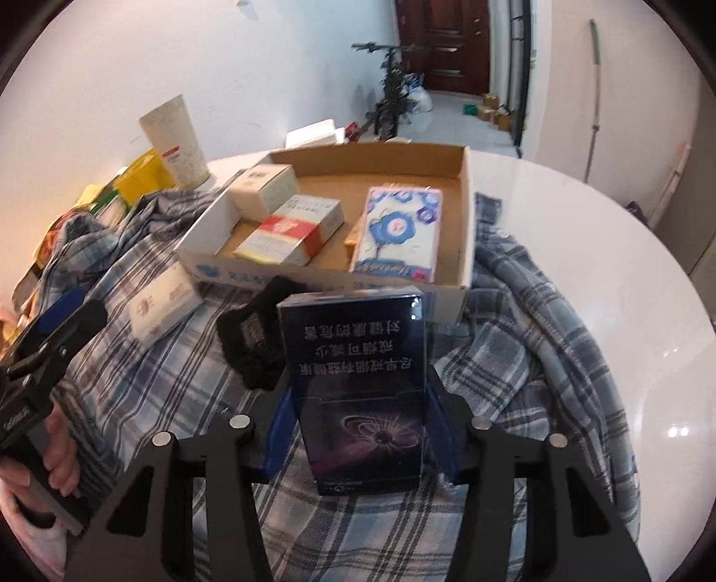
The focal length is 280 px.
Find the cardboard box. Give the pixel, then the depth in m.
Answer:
(466, 251), 0.152 m

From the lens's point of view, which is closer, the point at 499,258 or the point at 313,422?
the point at 313,422

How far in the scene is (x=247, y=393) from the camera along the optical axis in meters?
0.174

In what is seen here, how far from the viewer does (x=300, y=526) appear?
116 mm

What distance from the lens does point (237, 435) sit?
6.7cm

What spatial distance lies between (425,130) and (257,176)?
94.85 inches

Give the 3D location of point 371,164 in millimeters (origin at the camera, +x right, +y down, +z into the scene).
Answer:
(16, -150, 280)

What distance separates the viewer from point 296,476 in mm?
138

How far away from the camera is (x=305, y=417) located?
0.309 feet

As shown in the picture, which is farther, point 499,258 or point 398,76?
point 398,76

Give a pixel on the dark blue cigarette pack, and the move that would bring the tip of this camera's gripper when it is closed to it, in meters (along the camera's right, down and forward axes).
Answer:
(358, 385), offset (0.000, -0.007, -0.038)

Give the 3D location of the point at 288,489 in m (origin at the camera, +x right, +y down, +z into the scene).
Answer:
(-0.041, 0.113, 0.133)

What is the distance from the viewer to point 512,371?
13.9cm

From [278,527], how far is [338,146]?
34.7 cm

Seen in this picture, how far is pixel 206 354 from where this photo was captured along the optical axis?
196 millimetres

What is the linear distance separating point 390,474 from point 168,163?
496 mm

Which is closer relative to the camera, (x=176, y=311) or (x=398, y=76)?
(x=176, y=311)

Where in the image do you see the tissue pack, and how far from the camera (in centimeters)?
[396, 235], 16.3 centimeters

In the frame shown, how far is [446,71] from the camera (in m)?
2.552

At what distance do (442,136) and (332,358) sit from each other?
8.138 ft
